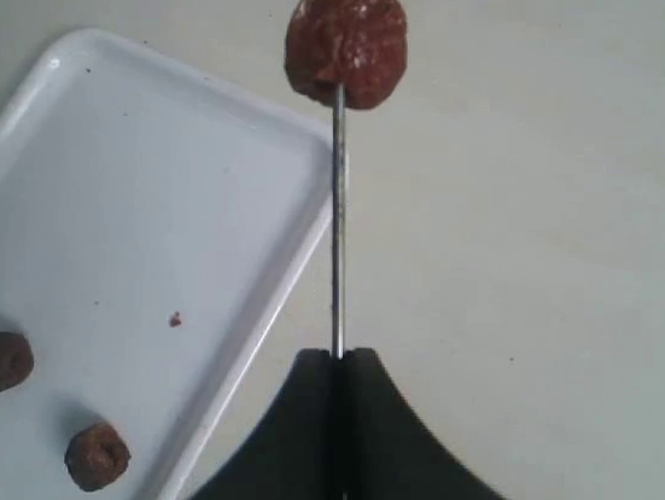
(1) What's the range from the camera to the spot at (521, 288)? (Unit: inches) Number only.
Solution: 9.8
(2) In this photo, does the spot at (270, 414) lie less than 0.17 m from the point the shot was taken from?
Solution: yes
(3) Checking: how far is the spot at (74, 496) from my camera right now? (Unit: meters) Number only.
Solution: 0.266
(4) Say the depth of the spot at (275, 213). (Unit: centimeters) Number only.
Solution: 27.9
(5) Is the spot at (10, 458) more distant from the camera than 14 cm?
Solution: yes
